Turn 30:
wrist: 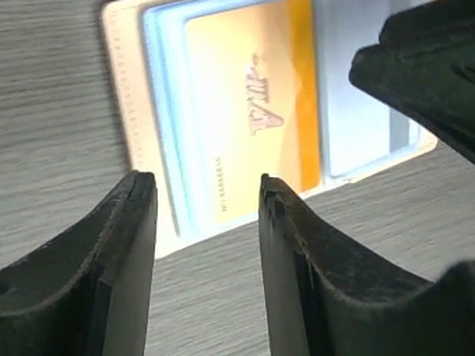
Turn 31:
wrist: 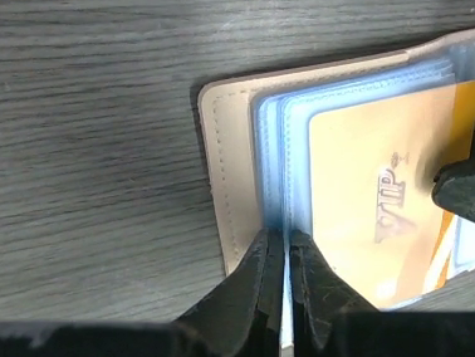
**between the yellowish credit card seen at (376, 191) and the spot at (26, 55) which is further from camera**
yellowish credit card seen at (376, 191)

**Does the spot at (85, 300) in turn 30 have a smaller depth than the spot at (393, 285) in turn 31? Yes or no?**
yes

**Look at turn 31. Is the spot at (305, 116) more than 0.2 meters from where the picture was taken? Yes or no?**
no

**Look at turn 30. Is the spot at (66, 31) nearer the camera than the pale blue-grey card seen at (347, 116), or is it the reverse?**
spot at (66, 31)

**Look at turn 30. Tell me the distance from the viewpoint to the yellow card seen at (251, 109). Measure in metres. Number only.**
0.219

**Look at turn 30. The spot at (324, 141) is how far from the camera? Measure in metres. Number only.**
0.242

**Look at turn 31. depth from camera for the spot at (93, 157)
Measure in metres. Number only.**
0.123

